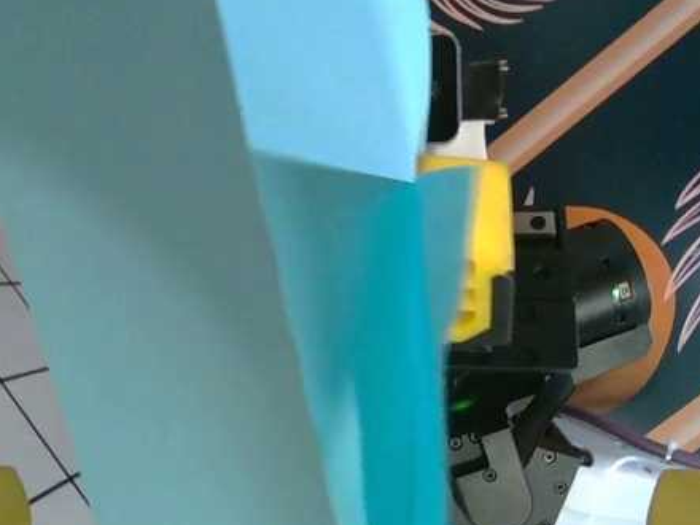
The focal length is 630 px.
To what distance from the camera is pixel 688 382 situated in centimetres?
68.1

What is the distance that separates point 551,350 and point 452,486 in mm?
111

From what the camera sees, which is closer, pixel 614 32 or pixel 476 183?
pixel 476 183

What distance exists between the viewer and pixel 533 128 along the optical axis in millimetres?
696

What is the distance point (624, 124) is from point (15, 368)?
2.133 ft

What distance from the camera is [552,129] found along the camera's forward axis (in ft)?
2.273

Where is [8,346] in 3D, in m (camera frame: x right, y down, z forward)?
(-0.305, 0.075, 0.547)

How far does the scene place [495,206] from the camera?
0.565 ft

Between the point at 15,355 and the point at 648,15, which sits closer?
the point at 15,355

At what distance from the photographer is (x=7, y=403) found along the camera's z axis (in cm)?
49.6

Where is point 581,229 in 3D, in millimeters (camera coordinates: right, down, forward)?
(110, -15, 304)

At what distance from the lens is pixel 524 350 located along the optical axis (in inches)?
8.56

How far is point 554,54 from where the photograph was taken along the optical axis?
0.690 meters

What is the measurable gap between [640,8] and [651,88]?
0.086 meters

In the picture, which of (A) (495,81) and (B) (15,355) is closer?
(A) (495,81)

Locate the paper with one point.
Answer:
[188,285]

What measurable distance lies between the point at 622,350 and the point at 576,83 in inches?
18.27

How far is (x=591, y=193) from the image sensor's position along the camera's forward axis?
2.262ft
